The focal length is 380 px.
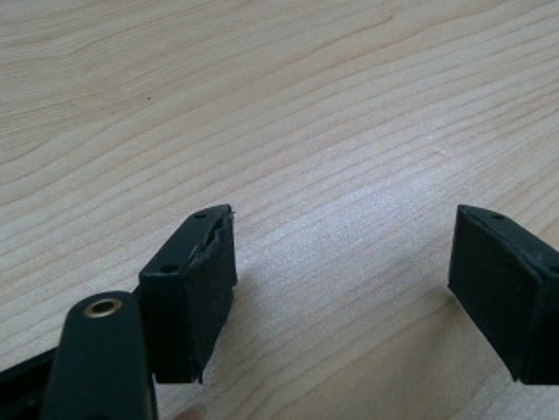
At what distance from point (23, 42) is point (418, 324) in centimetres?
20.1

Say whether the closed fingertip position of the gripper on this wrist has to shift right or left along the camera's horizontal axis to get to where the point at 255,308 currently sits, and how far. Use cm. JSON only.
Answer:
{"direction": "left", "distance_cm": 2.4}

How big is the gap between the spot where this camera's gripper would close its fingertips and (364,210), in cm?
1.5

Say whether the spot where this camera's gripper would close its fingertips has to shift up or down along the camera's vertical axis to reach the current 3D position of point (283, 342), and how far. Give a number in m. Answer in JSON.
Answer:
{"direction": "down", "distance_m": 0.028}

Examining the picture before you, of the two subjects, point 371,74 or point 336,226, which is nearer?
point 336,226

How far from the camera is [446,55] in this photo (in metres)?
0.16

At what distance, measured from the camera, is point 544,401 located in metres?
0.09

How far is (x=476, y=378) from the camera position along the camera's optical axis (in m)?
0.09

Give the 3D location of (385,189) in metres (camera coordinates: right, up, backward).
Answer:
(0.035, 0.007, -0.125)

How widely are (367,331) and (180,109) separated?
0.11 metres

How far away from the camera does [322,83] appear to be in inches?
6.06

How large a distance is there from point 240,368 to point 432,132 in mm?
104

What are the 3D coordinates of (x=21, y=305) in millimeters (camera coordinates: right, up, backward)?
(-72, -27, -111)

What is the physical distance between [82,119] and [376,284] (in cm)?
12.4

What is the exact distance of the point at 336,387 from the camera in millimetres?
94

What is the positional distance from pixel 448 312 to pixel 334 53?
0.12 m

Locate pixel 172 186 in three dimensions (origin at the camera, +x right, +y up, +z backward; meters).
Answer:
(-0.036, 0.008, -0.131)

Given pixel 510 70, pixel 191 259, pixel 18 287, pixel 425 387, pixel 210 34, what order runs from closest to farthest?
pixel 191 259
pixel 425 387
pixel 18 287
pixel 510 70
pixel 210 34

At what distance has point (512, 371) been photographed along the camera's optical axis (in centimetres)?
6.9

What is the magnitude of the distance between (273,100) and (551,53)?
12.5cm

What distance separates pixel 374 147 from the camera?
135 millimetres

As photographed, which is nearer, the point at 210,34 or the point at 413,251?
the point at 413,251

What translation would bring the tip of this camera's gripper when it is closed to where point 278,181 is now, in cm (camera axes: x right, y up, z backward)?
(-1.8, 1.7, -1.7)

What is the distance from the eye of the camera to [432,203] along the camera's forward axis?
12.1cm

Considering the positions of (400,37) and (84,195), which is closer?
(84,195)

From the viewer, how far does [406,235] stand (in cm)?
11.6

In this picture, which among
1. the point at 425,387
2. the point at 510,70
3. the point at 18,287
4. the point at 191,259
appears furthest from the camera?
the point at 510,70
